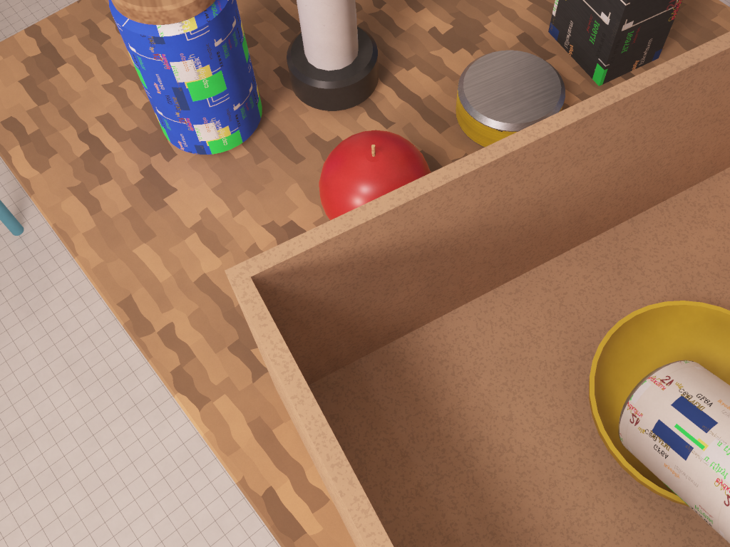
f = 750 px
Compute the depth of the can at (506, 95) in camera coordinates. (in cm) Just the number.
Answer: 58.8
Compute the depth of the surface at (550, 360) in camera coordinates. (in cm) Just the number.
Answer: 51.4
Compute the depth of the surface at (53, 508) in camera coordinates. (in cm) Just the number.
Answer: 141.8
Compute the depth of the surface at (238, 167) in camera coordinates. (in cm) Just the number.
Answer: 60.9
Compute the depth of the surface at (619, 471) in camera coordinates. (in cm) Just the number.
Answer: 47.6
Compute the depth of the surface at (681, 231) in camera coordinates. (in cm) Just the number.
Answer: 55.8
